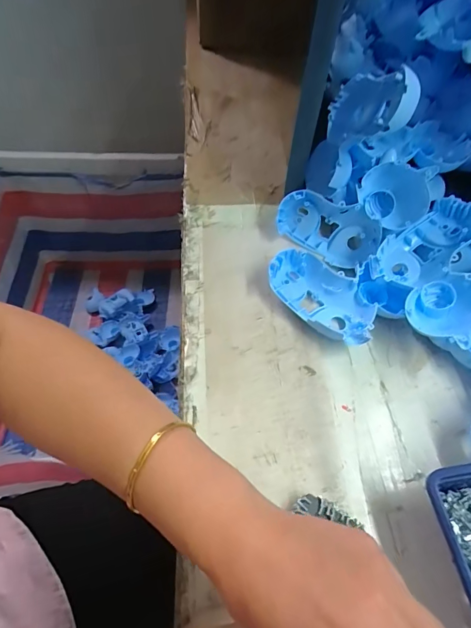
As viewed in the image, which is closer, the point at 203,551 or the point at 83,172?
the point at 203,551

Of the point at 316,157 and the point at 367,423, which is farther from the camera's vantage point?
the point at 316,157

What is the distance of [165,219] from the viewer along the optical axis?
1.152 meters

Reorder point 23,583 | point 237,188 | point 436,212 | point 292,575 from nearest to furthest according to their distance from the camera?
point 292,575 → point 23,583 → point 436,212 → point 237,188

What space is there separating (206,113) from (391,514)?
58.8cm

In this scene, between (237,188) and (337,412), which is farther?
(237,188)

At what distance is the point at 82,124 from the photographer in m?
1.000

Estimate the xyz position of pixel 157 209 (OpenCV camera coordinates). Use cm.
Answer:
(-22.9, -30.6, 111.1)

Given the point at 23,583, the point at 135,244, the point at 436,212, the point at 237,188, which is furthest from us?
the point at 135,244

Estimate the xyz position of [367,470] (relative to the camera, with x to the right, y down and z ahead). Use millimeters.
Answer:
(112, 133, 324)

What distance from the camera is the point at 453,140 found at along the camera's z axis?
44.2 cm

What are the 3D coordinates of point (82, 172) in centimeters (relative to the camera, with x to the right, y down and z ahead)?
(-41.1, -38.1, 102.3)

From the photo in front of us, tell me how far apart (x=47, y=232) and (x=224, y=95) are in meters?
0.817

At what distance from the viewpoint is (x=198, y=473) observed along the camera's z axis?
21.8 cm

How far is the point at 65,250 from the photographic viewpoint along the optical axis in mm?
1248

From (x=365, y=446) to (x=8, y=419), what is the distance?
282 millimetres

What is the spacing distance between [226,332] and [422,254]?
0.228 meters

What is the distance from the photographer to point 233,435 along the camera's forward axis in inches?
13.17

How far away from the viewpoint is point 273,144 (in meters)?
0.569

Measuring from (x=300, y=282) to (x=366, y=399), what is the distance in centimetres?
13.8

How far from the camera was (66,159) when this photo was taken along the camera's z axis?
0.999 m

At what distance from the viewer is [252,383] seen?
362 millimetres

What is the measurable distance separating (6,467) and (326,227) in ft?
2.162
